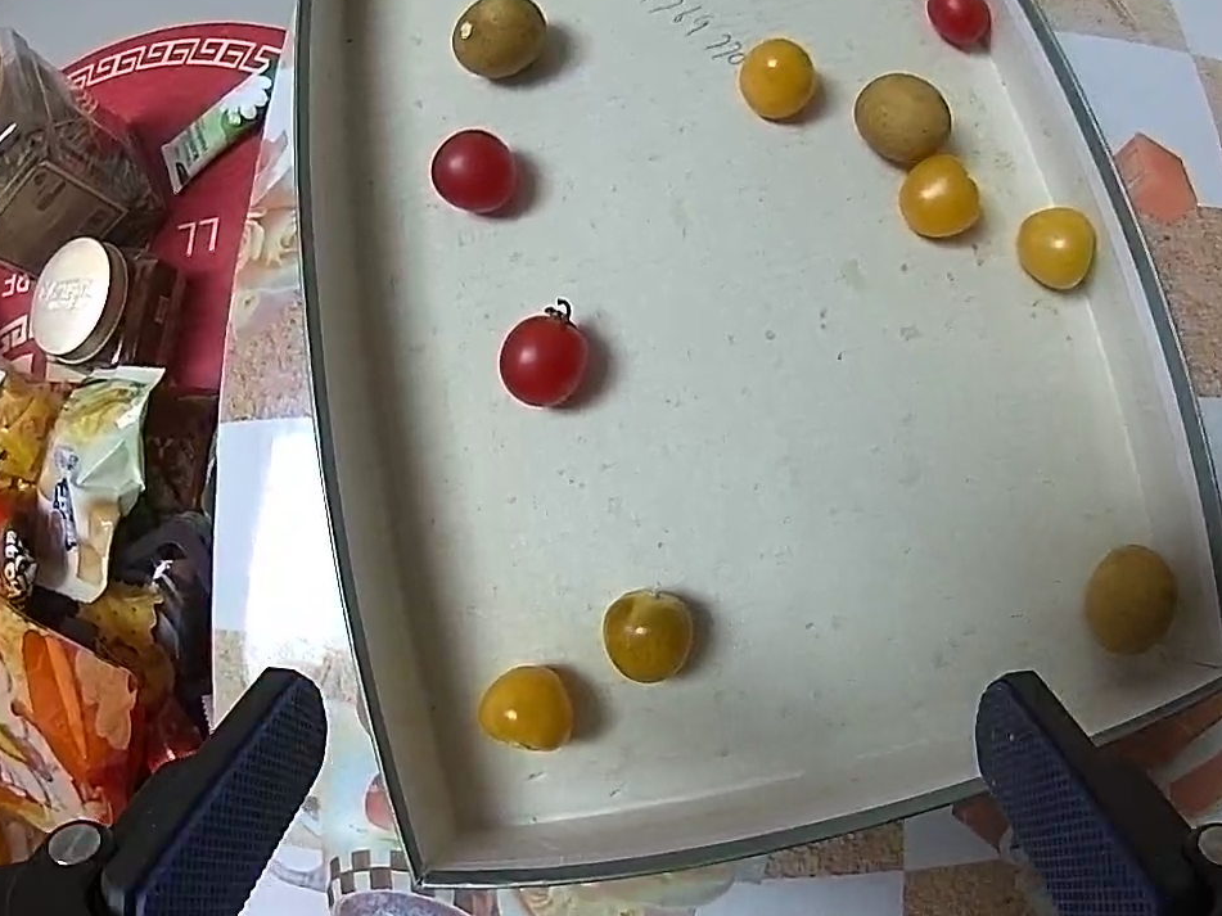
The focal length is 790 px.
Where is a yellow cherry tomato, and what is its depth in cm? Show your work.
Location: (523, 708)
Edge pixels: (478, 707), (572, 707)
Span in the image = 572 - 478 = 94 px
Physical span ≈ 2.2 cm
Depth = focal length · physical span / span in the image = 790 · 2.2 / 94 = 18.5 cm
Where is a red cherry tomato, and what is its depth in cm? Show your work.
Location: (545, 355)
Edge pixels: (502, 383), (586, 338)
Span in the image = √((586 - 502)² + (383 - 338)²) = 95 px
Physical span ≈ 2.3 cm
Depth = focal length · physical span / span in the image = 790 · 2.3 / 95 = 19.1 cm
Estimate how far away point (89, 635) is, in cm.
33.9
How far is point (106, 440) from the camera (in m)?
0.327
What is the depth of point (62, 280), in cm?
36.3
